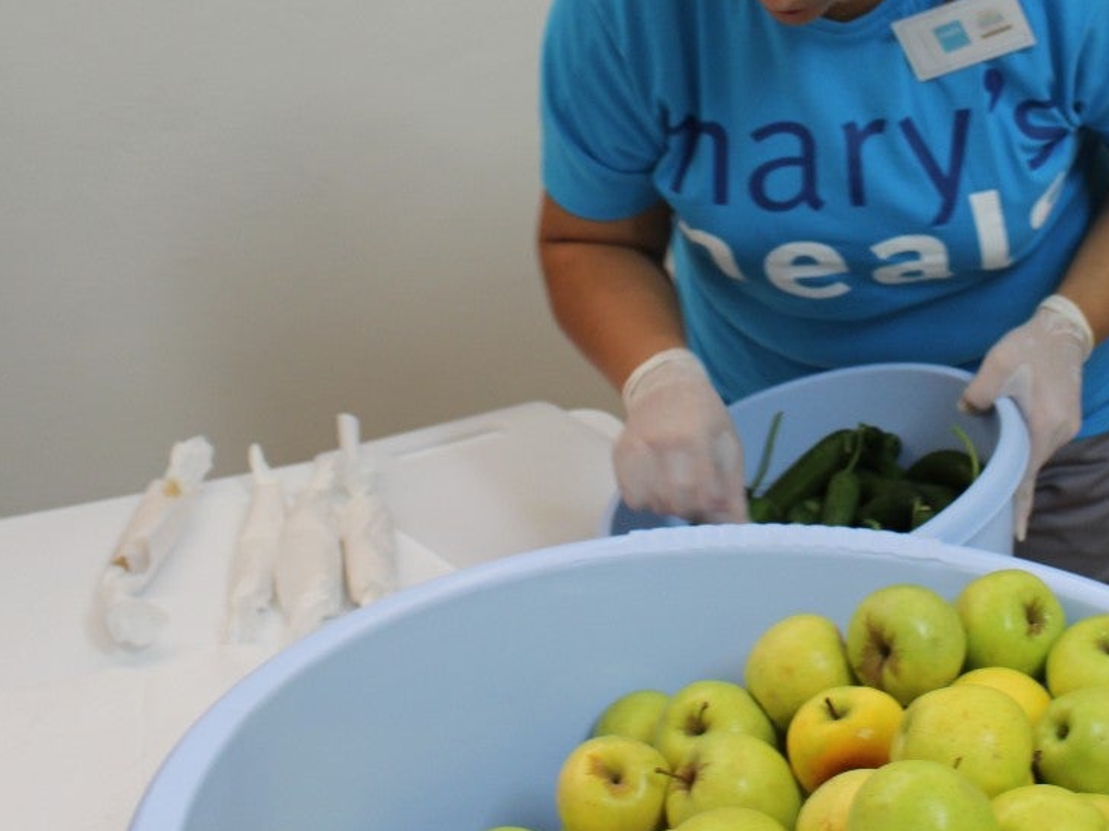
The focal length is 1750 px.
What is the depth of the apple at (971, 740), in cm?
80.8
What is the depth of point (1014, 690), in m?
0.87
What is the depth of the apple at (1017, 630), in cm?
89.6
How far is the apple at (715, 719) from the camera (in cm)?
89.8
